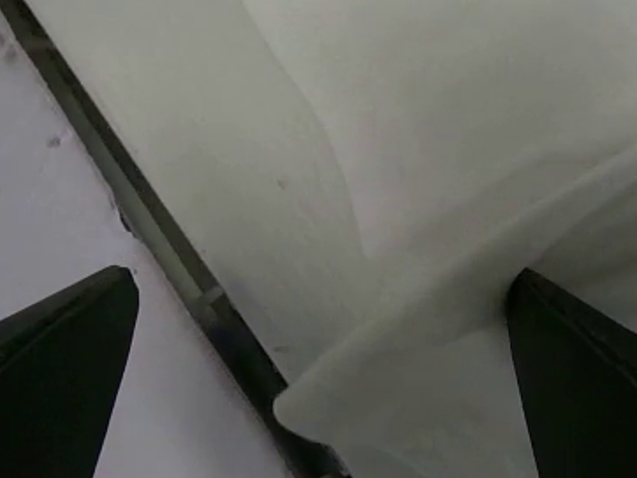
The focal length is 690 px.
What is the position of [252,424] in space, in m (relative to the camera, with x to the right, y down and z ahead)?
(-0.018, 0.051, 0.194)

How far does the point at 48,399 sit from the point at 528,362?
0.085m

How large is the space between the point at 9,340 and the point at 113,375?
1.56 inches

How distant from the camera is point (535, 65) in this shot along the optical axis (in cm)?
13.7

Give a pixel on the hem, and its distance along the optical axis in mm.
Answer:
[393, 364], 168 mm

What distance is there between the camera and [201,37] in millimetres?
175

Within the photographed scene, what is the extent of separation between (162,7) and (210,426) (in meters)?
0.117

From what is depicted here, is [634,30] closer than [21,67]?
Yes

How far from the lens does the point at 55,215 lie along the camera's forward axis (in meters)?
0.212

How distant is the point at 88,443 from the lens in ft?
0.415

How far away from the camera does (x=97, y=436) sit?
0.131 m

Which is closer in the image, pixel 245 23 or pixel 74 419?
pixel 74 419

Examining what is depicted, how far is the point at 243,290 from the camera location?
0.191 m

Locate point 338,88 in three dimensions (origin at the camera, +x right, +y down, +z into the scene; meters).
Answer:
(0.005, -0.035, 0.160)

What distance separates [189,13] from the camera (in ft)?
0.575

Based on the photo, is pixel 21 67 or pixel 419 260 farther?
pixel 21 67

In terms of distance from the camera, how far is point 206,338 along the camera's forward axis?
0.195m

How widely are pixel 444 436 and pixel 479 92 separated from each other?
0.084 metres
